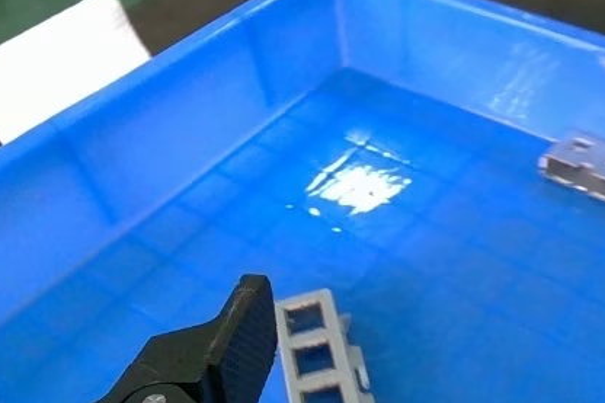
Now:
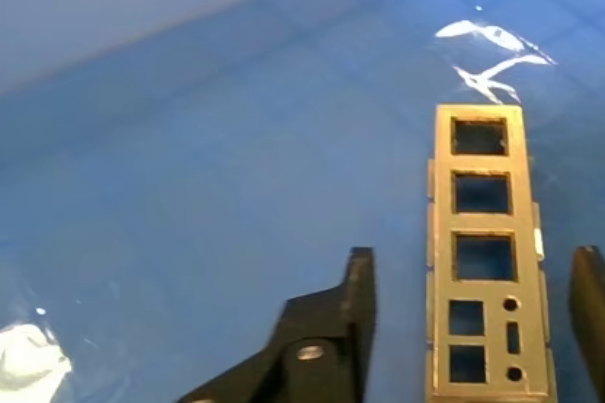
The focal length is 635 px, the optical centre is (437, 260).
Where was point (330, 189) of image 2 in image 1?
hidden
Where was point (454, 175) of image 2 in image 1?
[294, 351]
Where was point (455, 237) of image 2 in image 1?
[303, 395]
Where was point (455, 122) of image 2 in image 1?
[288, 313]
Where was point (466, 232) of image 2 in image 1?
[308, 389]
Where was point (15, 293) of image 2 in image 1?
out of view
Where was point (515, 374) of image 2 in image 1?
out of view
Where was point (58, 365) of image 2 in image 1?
out of view
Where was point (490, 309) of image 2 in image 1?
out of view
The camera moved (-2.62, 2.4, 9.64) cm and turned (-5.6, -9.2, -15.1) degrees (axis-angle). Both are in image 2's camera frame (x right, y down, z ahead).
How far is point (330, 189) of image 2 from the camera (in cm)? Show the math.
Match in image 1: hidden, so can't triangulate
Depth by eye ≈ 20.4 cm
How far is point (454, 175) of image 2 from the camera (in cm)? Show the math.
Match in image 1: (294, 351)
Lens distortion: small
Without the rotation = (294, 351) rotated by (5.6, 9.2, 15.1) degrees = (388, 262)
Disparity in y = 262 - 175 = 87 px
Pixels from centre = 262 - 260 = 2 px
Depth = (focal length × move down - pixels from centre × move ahead) / disparity = (635 × 2.4 - 2 × 9.64) / 87 = (1524 - 19.28) / 87 = 1504.72 / 87 = 17.3 cm
